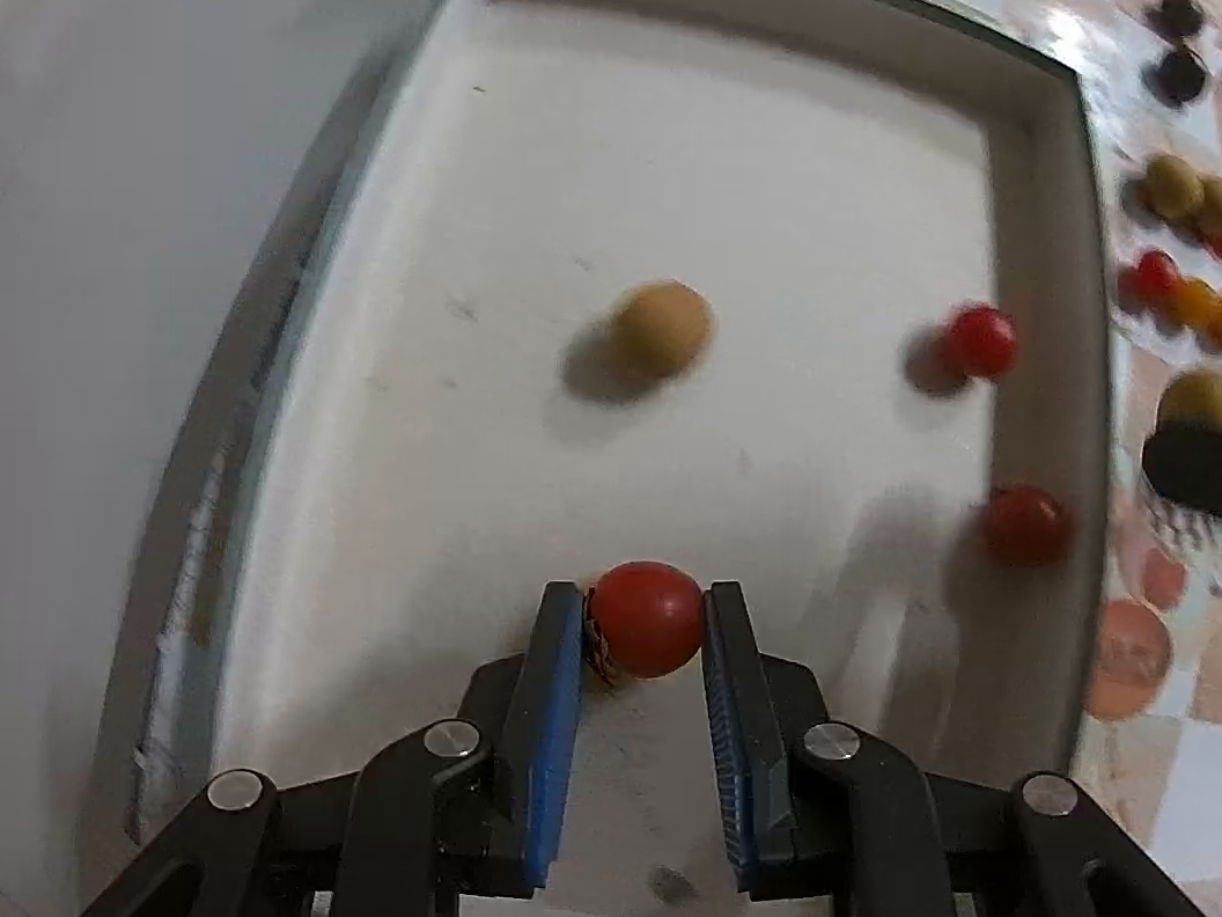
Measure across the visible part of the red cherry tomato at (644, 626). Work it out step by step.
Physical span: about 2.1 cm
Edge pixels: (642, 560), (647, 680)
Span in pixels = sqrt((647 - 642)^2 + (680 - 560)^2) = 120 px
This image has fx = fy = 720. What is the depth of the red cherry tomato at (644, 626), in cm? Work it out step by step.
Depth = focal length * physical span / span in pixels = 720 * 2.1 / 120 = 12.6 cm
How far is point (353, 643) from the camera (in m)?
0.17
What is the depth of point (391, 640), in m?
0.17
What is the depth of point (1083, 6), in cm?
25.2
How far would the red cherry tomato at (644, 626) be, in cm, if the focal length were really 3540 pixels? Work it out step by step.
Depth = focal length * physical span / span in pixels = 3540 * 2.1 / 120 = 62.0 cm
